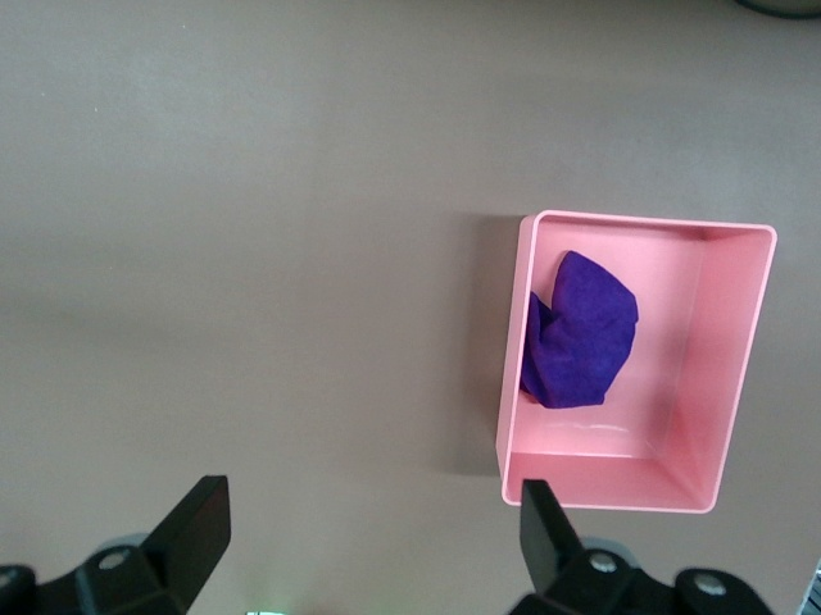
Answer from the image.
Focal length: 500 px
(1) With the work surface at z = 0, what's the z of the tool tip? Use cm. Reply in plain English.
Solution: I'd estimate 43.6 cm.
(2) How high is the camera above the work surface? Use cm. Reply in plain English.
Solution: The camera is at 58.2 cm.
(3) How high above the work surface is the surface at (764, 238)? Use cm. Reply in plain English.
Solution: Its height is 8.6 cm.
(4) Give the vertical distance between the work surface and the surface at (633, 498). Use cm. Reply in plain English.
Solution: It's 8.4 cm up.
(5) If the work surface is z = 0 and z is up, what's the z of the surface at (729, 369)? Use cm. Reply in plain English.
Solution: It's 7.5 cm up.
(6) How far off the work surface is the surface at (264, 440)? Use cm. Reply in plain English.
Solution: Its height is 0.0 cm.
